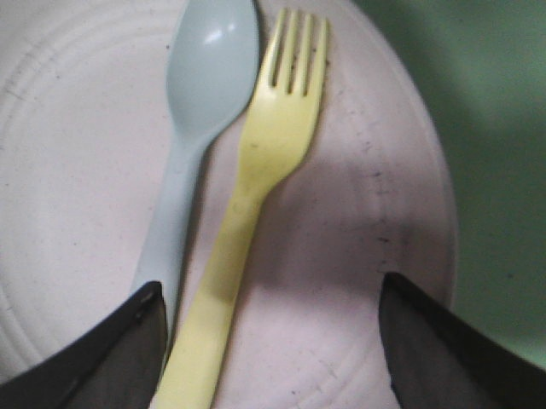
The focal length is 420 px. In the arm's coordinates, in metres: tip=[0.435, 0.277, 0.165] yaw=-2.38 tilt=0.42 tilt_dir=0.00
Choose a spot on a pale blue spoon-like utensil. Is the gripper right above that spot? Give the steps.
Pale blue spoon-like utensil: pixel (213, 63)
Spot straight below the gripper: (308, 279)
Gap right in the picture ≈ -0.027 m
Gap up in the picture ≈ 0.074 m
Picture right, in the arm's axes = (cos(yaw), sin(yaw)) = (cos(-2.38), sin(-2.38)) = (-0.724, -0.690)
Picture up, in the arm's axes = (-sin(yaw), cos(yaw)) = (0.690, -0.724)
Move = gap right × picture right + gap up × picture up = -0.027 × (-0.724, -0.690) + 0.074 × (0.690, -0.724) = (0.071, -0.035) m
Goal = tip + move = (0.435, 0.277) + (0.071, -0.035) = (0.506, 0.242) m
Length of the move = √(0.071² + (-0.035)²) = 0.079 m
Lined up (within 0.02 m)? 0.079 ≥ 0.02, so no
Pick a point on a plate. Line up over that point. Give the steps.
Plate: pixel (364, 210)
Spot straight below the gripper: (308, 279)
Gap right in the picture ≈ 0.020 m
Gap up in the picture ≈ 0.024 m
Picture right, in the arm's axes = (cos(yaw), sin(yaw)) = (cos(-2.38), sin(-2.38)) = (-0.724, -0.690)
Picture up, in the arm's axes = (-sin(yaw), cos(yaw)) = (0.690, -0.724)
Move = gap right × picture right + gap up × picture up = 0.020 × (-0.724, -0.690) + 0.024 × (0.690, -0.724) = (0.002, -0.031) m
Goal = tip + move = (0.435, 0.277) + (0.002, -0.031) = (0.437, 0.246) m
Length of the move = √(0.002² + (-0.031)²) = 0.031 m
Lined up before the move (within 0.02 m)? 0.031 ≥ 0.02, so no
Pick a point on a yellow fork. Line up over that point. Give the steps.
Yellow fork: pixel (283, 110)
Spot straight below the gripper: (308, 279)
Gap right in the picture ≈ -0.004 m
Gap up in the picture ≈ 0.058 m
Picture right, in the arm's axes = (cos(yaw), sin(yaw)) = (cos(-2.38), sin(-2.38)) = (-0.724, -0.690)
Picture up, in the arm's axes = (-sin(yaw), cos(yaw)) = (0.690, -0.724)
Move = gap right × picture right + gap up × picture up = -0.004 × (-0.724, -0.690) + 0.058 × (0.690, -0.724) = (0.043, -0.039) m
Goal = tip + move = (0.435, 0.277) + (0.043, -0.039) = (0.478, 0.238) m
Length of the move = √(0.043² + (-0.039)²) = 0.058 m
Lined up before the move (within 0.02 m)? 0.058 ≥ 0.02, so no
